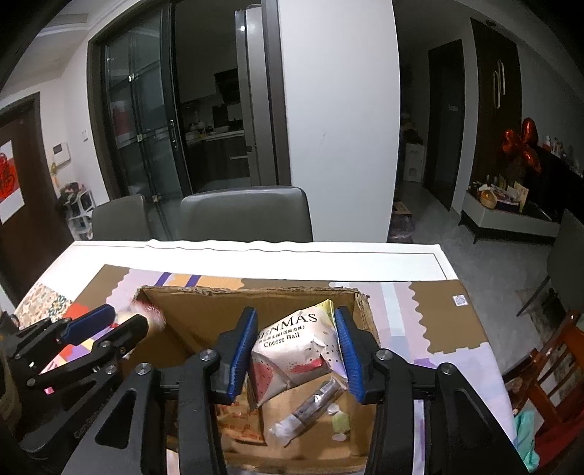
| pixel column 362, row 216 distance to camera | 131 centimetres |
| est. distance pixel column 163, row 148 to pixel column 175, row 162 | 17 centimetres |
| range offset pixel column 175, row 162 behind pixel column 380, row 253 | 81 centimetres |
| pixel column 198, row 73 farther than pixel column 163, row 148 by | 112 centimetres |
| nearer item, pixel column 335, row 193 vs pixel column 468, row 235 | Pixel column 335, row 193 |
